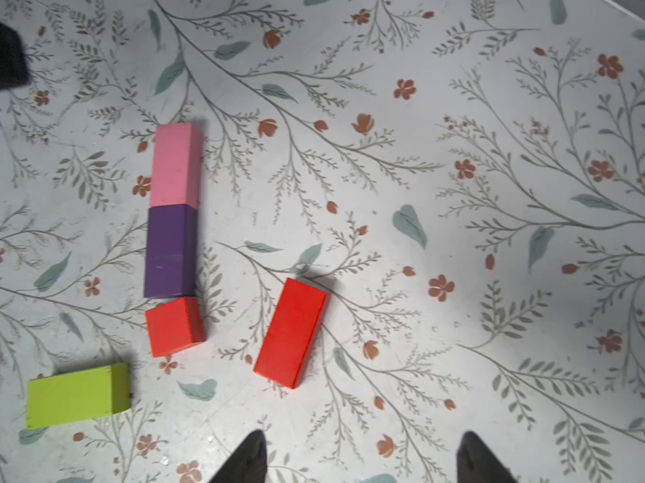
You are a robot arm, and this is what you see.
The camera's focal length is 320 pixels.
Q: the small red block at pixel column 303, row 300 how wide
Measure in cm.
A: Around 2.8 centimetres.
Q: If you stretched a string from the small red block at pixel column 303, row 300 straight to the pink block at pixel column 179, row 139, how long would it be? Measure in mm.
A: Around 146 millimetres.
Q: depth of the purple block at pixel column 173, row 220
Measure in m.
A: Around 0.225 metres.
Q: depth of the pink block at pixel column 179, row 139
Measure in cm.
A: Around 23.5 centimetres.
